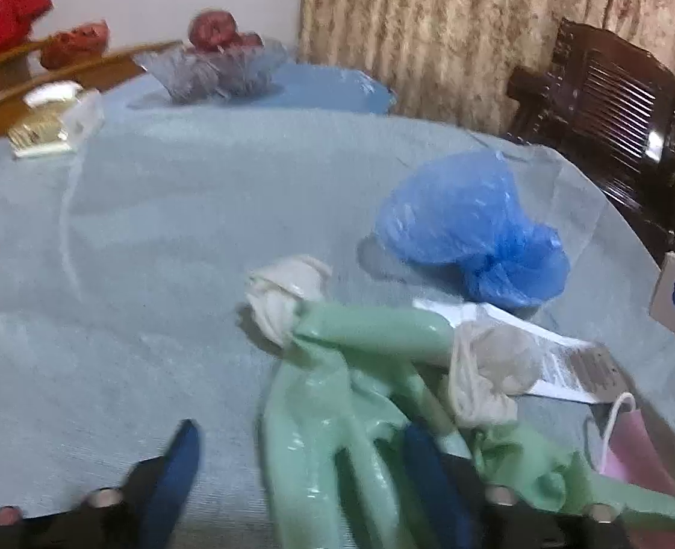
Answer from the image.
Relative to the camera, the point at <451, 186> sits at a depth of 18 cm.
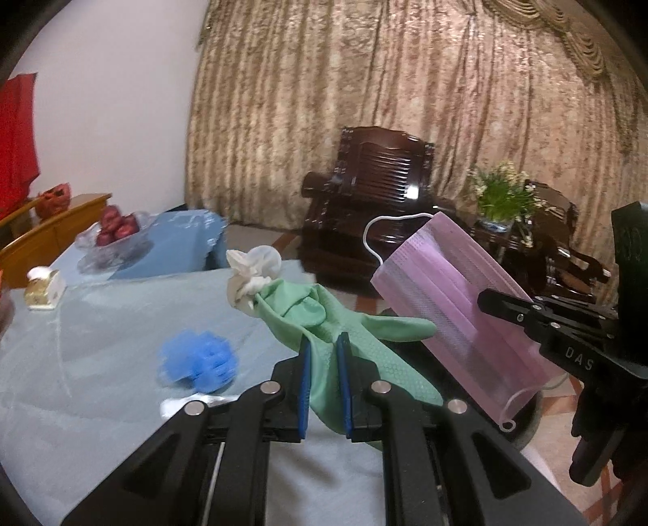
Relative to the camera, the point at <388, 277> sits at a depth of 20 cm.
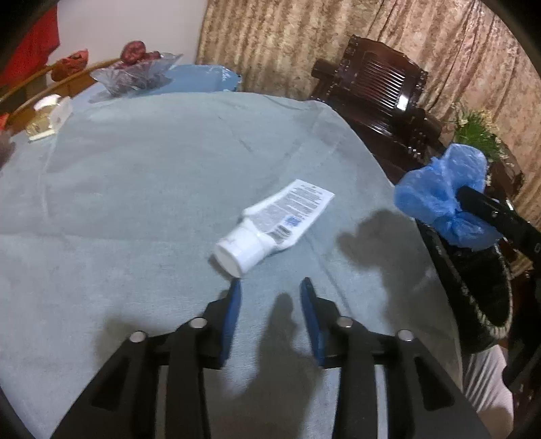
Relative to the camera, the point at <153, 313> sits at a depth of 11 cm.
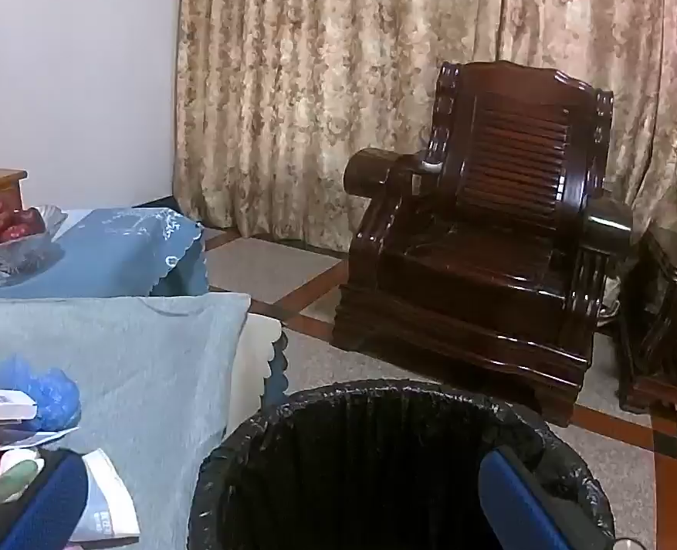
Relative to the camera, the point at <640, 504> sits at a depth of 89 cm.
